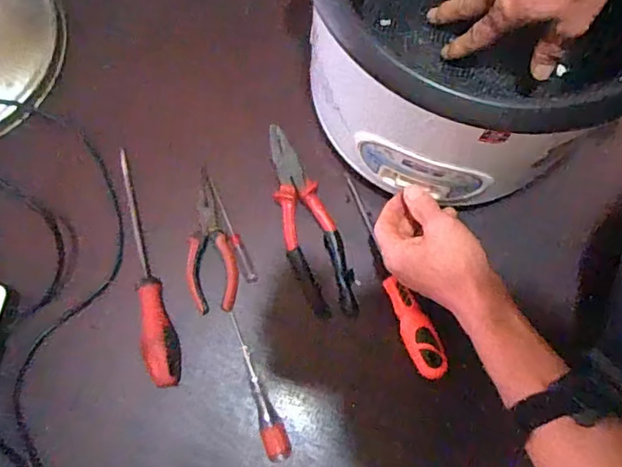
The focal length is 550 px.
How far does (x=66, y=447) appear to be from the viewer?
516 millimetres

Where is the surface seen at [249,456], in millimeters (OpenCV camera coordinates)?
(-59, 214, 525)

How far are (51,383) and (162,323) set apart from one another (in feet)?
0.397

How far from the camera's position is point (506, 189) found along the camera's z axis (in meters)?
0.572

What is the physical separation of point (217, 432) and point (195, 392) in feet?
0.149

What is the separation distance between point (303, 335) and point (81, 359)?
223 mm

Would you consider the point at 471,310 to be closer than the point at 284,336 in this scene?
Yes

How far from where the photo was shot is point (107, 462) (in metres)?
0.519

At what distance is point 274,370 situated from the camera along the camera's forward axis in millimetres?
541

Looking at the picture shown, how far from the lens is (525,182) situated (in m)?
0.569

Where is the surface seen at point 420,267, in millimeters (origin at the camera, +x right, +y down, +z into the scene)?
(91, 29, 458)

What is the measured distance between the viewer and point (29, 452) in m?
0.507

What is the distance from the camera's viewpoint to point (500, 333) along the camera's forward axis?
411 mm

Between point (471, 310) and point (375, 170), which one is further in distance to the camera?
point (375, 170)

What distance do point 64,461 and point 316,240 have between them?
0.320m

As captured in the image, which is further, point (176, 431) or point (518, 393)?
point (176, 431)

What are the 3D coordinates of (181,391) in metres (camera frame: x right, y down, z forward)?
(-0.130, 0.159, 0.551)

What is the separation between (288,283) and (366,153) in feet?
0.510

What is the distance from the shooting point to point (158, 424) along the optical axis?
1.771ft

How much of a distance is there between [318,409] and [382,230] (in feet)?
0.613

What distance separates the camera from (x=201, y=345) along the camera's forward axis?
1.847 ft
